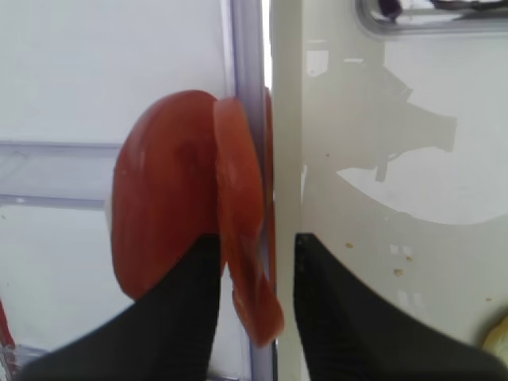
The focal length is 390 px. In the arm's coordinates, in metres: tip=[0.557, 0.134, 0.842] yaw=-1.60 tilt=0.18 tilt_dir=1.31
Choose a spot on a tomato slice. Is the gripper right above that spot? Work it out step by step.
Tomato slice: pixel (239, 174)
Going straight down, the gripper lands at: (258, 261)
Gap right in the image ~ -0.005 m
Gap up in the image ~ 0.030 m
Image right, in the arm's axes = (cos(yaw), sin(yaw)) = (cos(-1.60), sin(-1.60)) = (-0.029, -1.000)
Image up, in the arm's axes = (-sin(yaw), cos(yaw)) = (1.000, -0.029)
Move = gap right * image right + gap up * image up = -0.005 * (-0.029, -1.000) + 0.030 * (1.000, -0.029) = (0.030, 0.004) m
New position = tip + move = (0.557, 0.134) + (0.030, 0.004) = (0.587, 0.138) m
Distance to move = sqrt(0.030**2 + 0.004**2) = 0.030 m
Lined up (within 0.02 m)? 0.030 >= 0.02, so no
